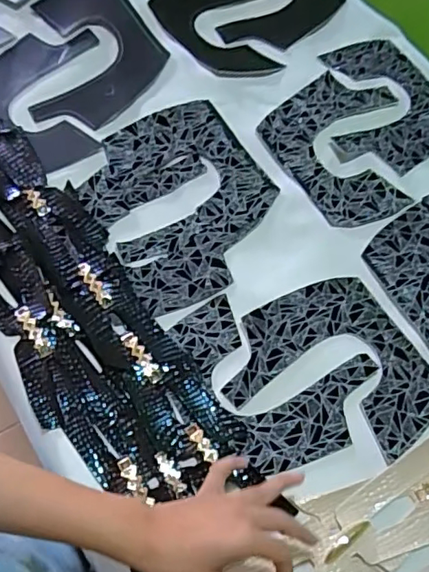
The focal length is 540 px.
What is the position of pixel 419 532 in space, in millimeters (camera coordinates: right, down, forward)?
(181, 218, 466)

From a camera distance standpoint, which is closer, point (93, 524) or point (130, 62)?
point (93, 524)

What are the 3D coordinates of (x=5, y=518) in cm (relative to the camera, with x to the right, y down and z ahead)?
(-14.1, 15.7, 33.9)

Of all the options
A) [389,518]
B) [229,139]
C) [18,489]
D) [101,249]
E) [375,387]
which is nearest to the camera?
[18,489]

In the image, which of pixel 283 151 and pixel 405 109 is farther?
pixel 405 109

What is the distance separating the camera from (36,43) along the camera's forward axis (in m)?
0.71

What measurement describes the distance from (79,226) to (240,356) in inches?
8.79

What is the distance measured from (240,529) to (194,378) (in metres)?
0.17

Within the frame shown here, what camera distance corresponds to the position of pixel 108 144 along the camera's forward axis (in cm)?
64.6

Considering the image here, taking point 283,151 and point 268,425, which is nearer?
point 268,425

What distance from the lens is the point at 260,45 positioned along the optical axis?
0.74 m

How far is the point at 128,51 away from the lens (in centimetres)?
70.0

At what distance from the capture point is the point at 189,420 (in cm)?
50.3

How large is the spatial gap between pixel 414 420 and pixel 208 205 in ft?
1.00

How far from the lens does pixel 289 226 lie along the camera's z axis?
1.934 feet

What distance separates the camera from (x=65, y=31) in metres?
0.70

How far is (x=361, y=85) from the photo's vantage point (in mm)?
712

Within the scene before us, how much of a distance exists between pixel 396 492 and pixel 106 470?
0.26 metres

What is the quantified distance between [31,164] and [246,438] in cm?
38.2

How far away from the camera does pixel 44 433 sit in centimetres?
48.3

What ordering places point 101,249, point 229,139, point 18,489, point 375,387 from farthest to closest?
point 229,139 → point 101,249 → point 375,387 → point 18,489

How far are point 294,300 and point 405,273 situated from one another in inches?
4.81

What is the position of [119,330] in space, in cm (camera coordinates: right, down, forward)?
(-9.6, 4.6, 53.9)
